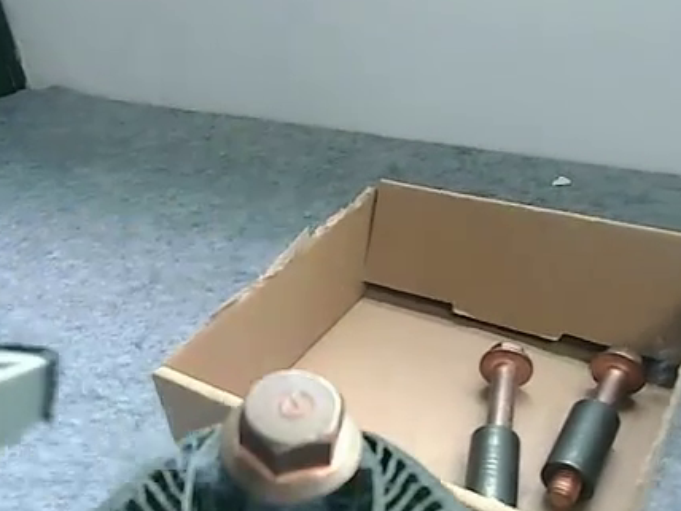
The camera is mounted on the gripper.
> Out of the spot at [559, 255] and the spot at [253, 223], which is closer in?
It's the spot at [559, 255].
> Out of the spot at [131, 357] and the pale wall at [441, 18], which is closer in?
It's the spot at [131, 357].
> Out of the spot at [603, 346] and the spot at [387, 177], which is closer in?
It's the spot at [603, 346].
